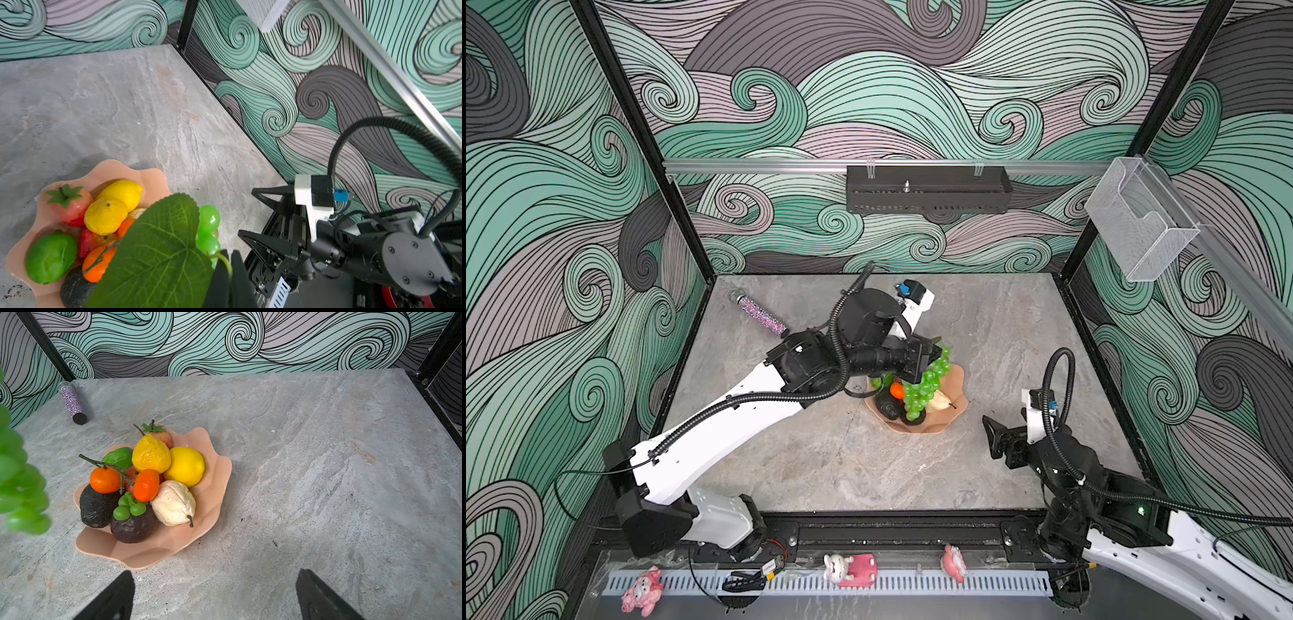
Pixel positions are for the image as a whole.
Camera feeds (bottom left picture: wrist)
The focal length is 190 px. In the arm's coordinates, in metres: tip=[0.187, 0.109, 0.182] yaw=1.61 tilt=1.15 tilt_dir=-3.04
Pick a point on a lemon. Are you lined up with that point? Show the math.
Lemon: at (186, 465)
Going straight down, the gripper lands at: (231, 611)
Error right in the picture ≈ -0.057 m
Error up in the picture ≈ 0.177 m
Picture right, in the arm's axes = (cos(yaw), sin(yaw)) = (cos(1.61), sin(1.61)) = (-0.039, 0.999)
Picture up, in the arm's axes = (-sin(yaw), cos(yaw)) = (-0.999, -0.039)
Move = error right · picture right + error up · picture up = -0.057 · (-0.039, 0.999) + 0.177 · (-0.999, -0.039) = (-0.175, -0.064) m
New position = tip + move = (0.187, 0.109) + (-0.175, -0.064) = (0.012, 0.045) m
Length of the move = √((-0.175)² + (-0.064)²) = 0.186 m
Lined up (within 0.02 m)? 0.186 ≥ 0.02, so no
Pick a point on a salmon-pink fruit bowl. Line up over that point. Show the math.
Salmon-pink fruit bowl: at (180, 537)
Going straight down, the gripper lands at: (231, 611)
Error right in the picture ≈ -0.064 m
Error up in the picture ≈ 0.078 m
Picture right, in the arm's axes = (cos(yaw), sin(yaw)) = (cos(1.61), sin(1.61)) = (-0.039, 0.999)
Picture up, in the arm's axes = (-sin(yaw), cos(yaw)) = (-0.999, -0.039)
Move = error right · picture right + error up · picture up = -0.064 · (-0.039, 0.999) + 0.078 · (-0.999, -0.039) = (-0.075, -0.067) m
New position = tip + move = (0.187, 0.109) + (-0.075, -0.067) = (0.112, 0.042) m
Length of the move = √((-0.075)² + (-0.067)²) = 0.101 m
Already lined up (within 0.02 m)? 0.101 ≥ 0.02, so no
